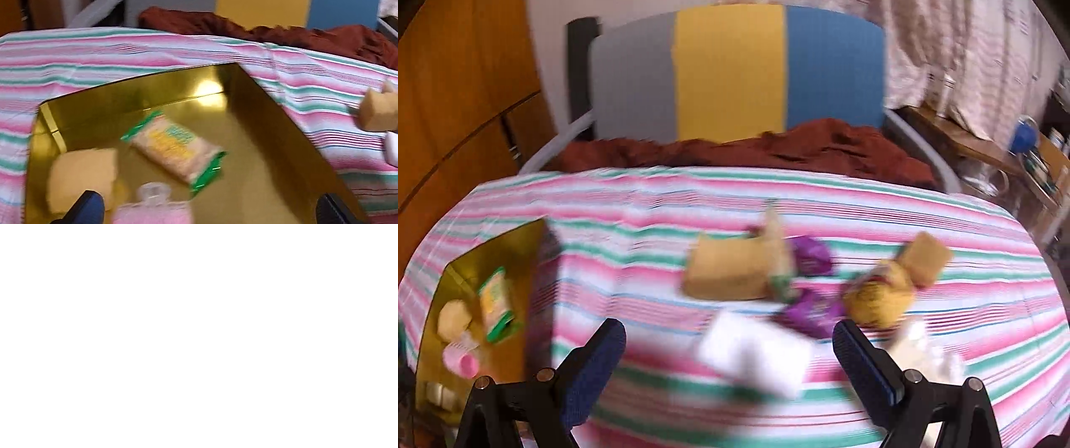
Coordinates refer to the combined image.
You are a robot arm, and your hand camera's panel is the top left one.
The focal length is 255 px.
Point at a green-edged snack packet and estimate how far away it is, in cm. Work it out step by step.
Pixel: (176, 149)
Endpoints: (161, 167), (190, 129)
Span in pixels = √((190 - 161)² + (167 - 129)²) = 48 px
Actual span ≈ 5.3 cm
Depth = focal length × actual span / span in pixels = 255 × 5.3 / 48 = 28.2 cm
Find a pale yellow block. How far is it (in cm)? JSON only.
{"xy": [83, 180], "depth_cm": 21.0}
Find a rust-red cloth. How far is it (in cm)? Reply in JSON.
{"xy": [274, 35], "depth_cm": 52.9}
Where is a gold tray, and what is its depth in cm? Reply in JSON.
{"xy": [265, 192], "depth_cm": 25.6}
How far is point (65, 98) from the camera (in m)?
0.277
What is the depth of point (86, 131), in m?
0.301
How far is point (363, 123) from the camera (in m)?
0.342
